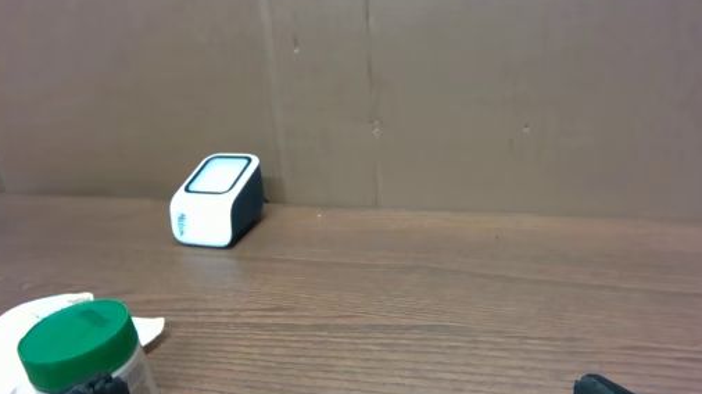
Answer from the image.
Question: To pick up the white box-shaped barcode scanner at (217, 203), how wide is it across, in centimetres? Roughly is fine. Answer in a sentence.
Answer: The breadth of the white box-shaped barcode scanner at (217, 203) is about 12 cm.

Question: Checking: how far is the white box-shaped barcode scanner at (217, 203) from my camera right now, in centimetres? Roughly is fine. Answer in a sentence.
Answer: Looking through the camera, the white box-shaped barcode scanner at (217, 203) is about 55 cm away.

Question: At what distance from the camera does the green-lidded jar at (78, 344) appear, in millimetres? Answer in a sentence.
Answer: From where the picture was taken, the green-lidded jar at (78, 344) is about 278 mm away.

